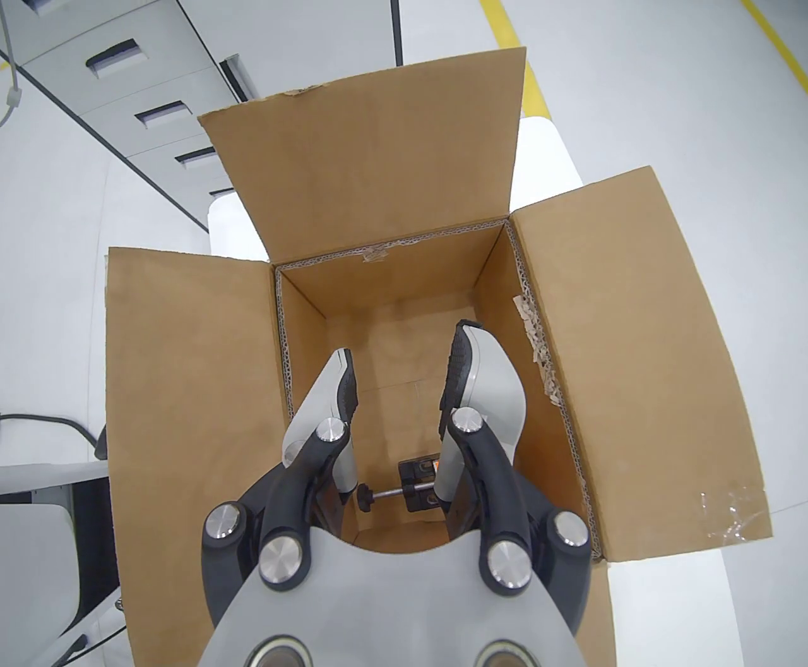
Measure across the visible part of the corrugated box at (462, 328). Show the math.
Physical span ≈ 44.7 cm
Edge pixels: (107, 407), (698, 276)
Span in the image = √((698 - 107)² + (407 - 276)²) = 605 px
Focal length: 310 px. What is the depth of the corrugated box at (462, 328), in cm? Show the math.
Depth = focal length · physical span / span in the image = 310 · 44.7 / 605 = 22.9 cm
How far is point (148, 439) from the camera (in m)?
0.210
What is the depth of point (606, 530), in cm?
22.0
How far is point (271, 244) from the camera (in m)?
0.275
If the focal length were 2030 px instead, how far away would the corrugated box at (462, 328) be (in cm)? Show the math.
Depth = focal length · physical span / span in the image = 2030 · 44.7 / 605 = 150.0 cm
